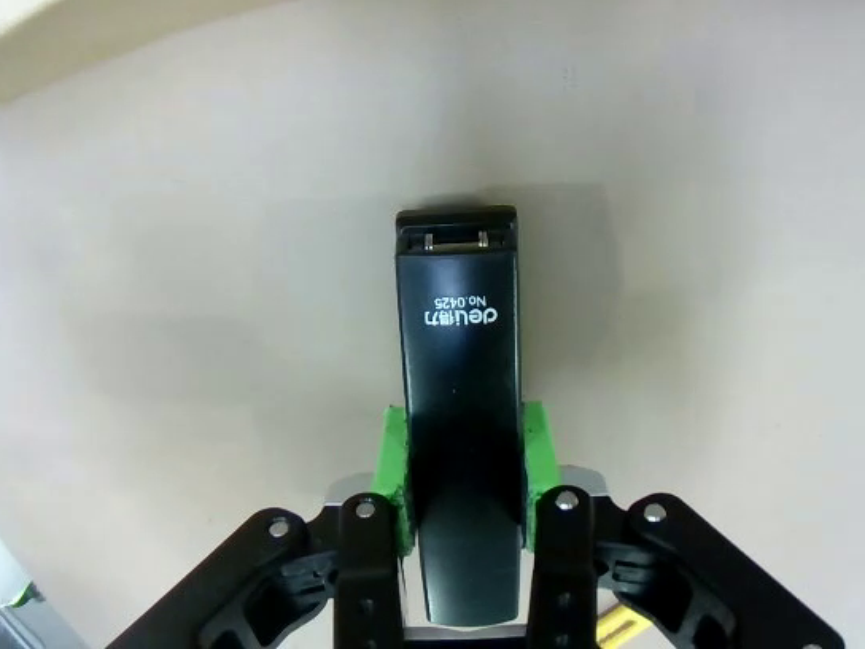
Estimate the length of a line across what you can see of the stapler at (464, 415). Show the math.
Real span ≈ 2.7 cm
Edge pixels: (407, 418), (523, 413)
Span in the image = √((523 − 407)² + (418 − 413)²) = 116 px
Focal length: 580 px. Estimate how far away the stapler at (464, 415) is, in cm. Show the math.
Distance = focal length × real span / span in the image = 580 × 2.7 / 116 = 13.5 cm
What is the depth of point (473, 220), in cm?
12.9
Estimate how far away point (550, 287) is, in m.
0.17
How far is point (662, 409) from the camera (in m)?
0.19
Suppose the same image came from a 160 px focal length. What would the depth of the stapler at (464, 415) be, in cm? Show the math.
Distance = focal length × real span / span in the image = 160 × 2.7 / 116 = 3.7 cm
